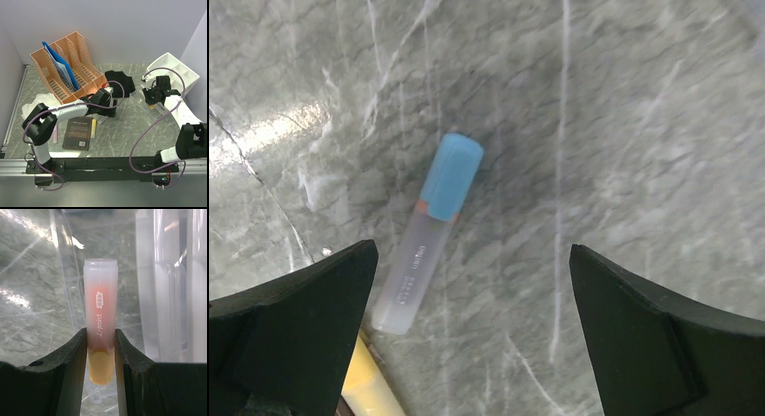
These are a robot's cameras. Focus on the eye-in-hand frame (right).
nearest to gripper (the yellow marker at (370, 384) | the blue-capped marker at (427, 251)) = blue-capped marker
